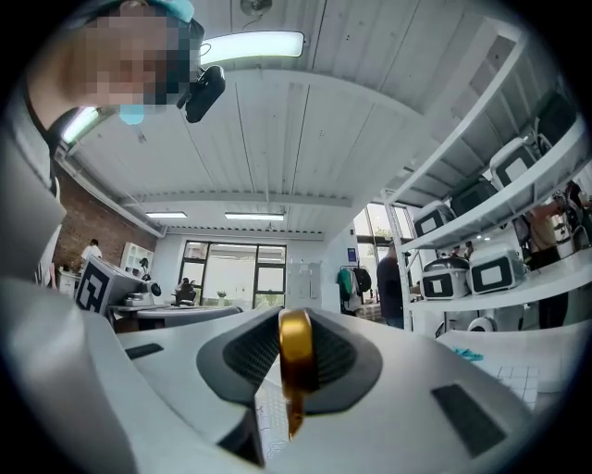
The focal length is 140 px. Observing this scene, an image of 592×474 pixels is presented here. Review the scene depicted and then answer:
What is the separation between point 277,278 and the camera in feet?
12.541

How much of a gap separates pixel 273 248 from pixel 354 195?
2.665 m

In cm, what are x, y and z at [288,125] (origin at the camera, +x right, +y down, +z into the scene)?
(-8.3, -123.5, 130.6)

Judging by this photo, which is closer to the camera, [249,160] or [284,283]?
[249,160]

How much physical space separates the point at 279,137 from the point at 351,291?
334.3cm

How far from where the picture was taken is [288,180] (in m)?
2.141

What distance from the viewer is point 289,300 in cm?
310.6

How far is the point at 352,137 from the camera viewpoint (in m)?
1.410

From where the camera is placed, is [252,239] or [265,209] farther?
[252,239]

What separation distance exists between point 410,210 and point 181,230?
26.657 feet

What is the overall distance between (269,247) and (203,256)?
2.044 meters

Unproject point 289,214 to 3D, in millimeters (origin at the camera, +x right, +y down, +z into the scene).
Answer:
(-125, -497, 3066)

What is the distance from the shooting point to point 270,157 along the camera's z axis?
1.720 metres

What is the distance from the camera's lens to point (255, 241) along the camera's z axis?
4.046 metres

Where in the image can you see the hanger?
[296, 356]

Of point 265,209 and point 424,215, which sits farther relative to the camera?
point 265,209

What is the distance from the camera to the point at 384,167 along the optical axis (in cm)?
163.4

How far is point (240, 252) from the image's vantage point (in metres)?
3.949
